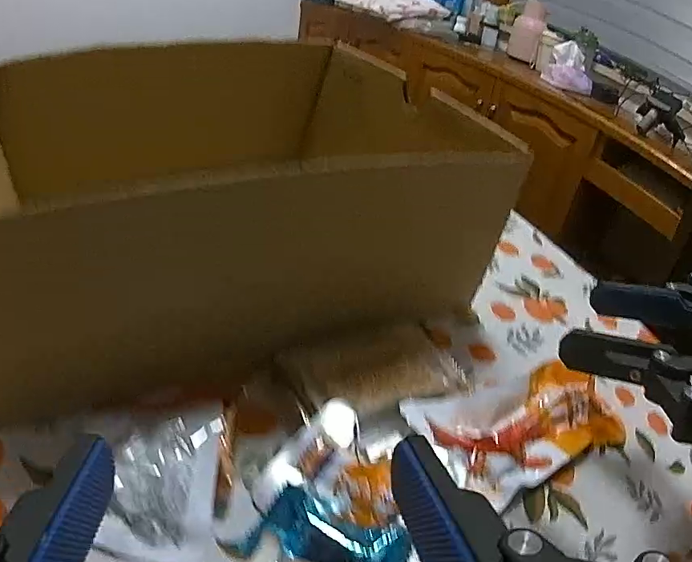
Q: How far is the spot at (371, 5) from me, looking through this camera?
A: Around 1.698 m.
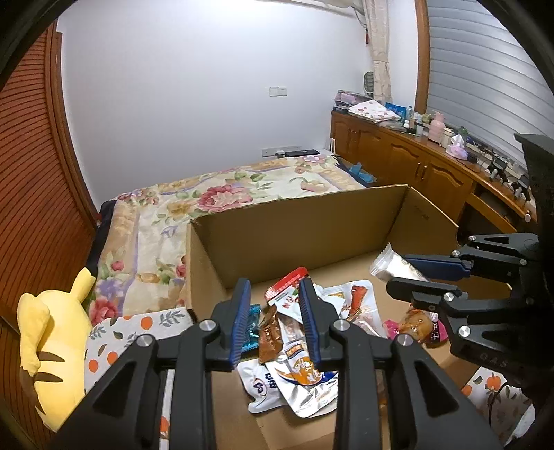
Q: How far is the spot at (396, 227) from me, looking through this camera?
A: Around 0.300 m.
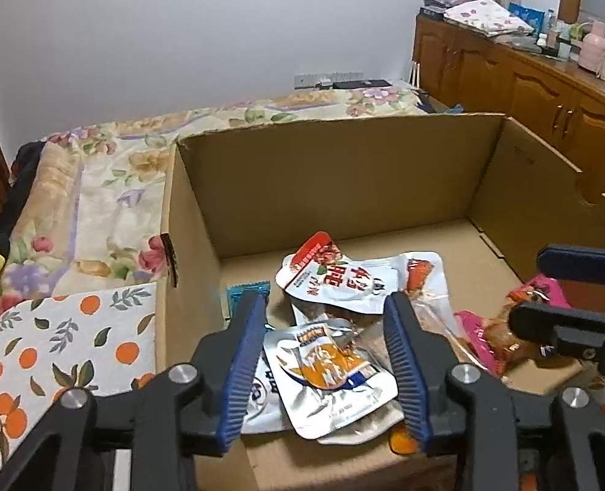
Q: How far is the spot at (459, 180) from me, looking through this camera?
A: Around 0.345 m.
